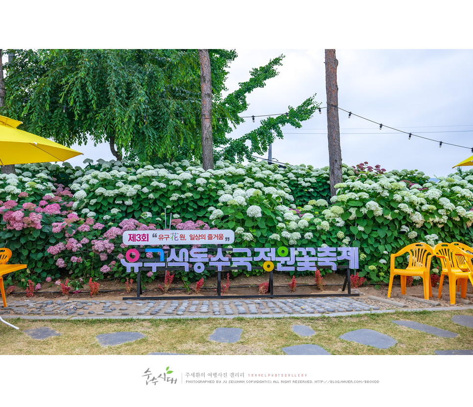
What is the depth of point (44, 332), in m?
2.863
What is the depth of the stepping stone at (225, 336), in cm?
274.8
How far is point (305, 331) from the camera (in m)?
2.883
